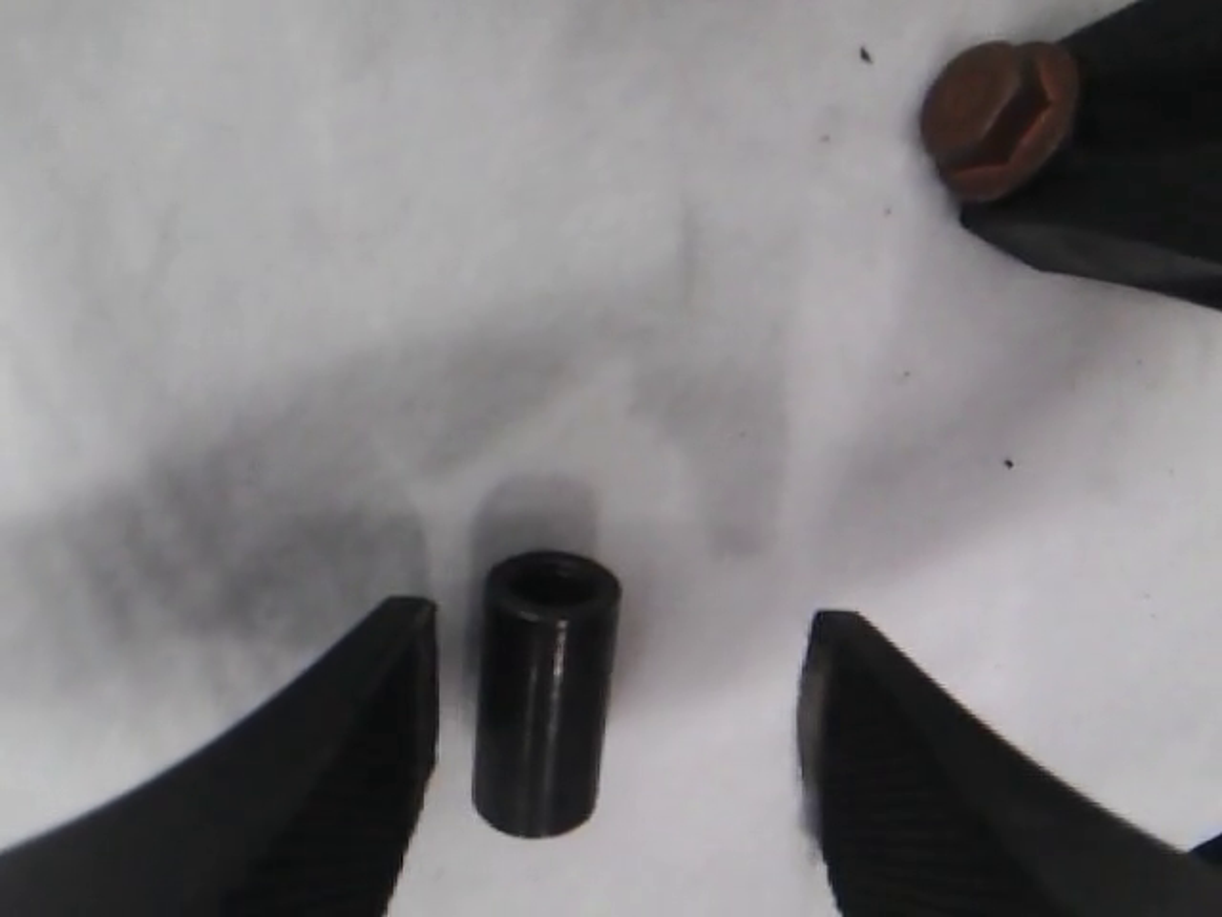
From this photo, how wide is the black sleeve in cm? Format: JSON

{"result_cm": 1.6}

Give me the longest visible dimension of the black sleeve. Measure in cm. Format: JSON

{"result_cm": 3.5}

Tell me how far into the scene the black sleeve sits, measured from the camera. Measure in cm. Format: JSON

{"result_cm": 11.1}

